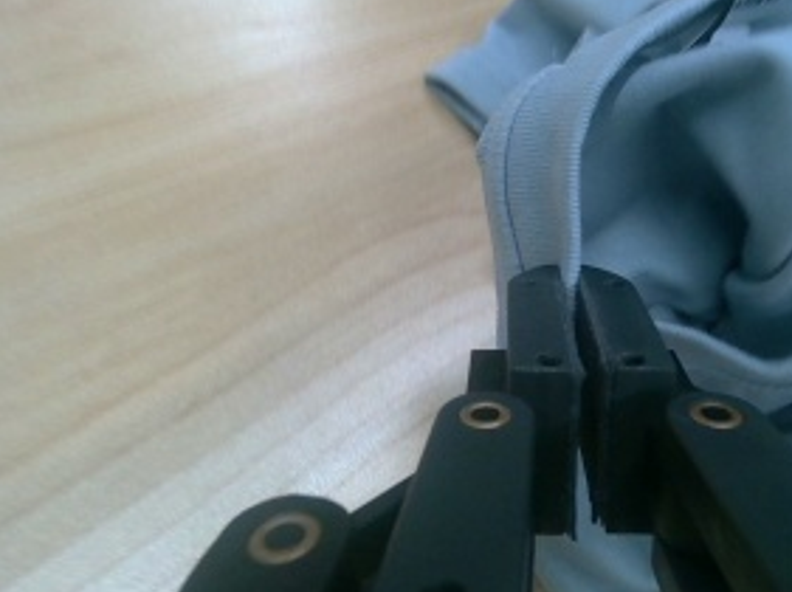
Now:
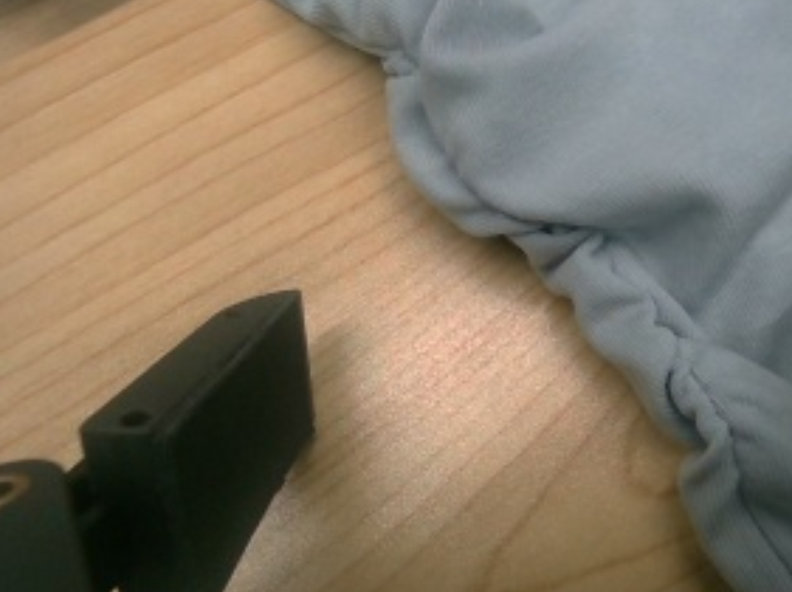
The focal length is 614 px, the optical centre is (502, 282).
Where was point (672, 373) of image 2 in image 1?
out of view
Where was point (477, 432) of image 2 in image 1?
out of view
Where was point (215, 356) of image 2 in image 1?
on the gripper
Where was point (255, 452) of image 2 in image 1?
on the gripper
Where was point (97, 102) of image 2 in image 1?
out of view
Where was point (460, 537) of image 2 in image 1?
out of view
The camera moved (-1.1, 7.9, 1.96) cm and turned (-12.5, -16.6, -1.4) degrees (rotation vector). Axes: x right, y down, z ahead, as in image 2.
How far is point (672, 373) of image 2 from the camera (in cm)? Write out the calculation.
In image 1: out of view, so can't triangulate
Estimated depth ~ 8.6 cm
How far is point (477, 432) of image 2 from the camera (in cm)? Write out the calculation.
In image 1: out of view, so can't triangulate
Estimated depth ~ 10.3 cm
